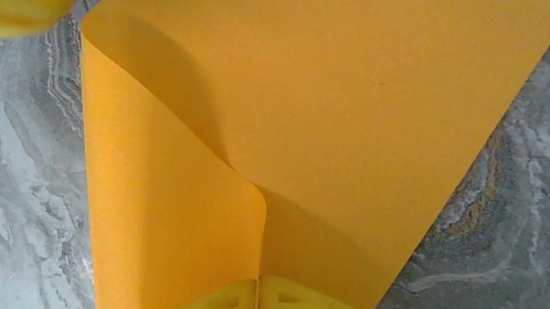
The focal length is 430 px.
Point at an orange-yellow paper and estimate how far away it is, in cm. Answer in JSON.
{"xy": [341, 27], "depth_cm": 10.2}
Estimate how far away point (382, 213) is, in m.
0.093
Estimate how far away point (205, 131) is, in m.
0.106
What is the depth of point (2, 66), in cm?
12.6
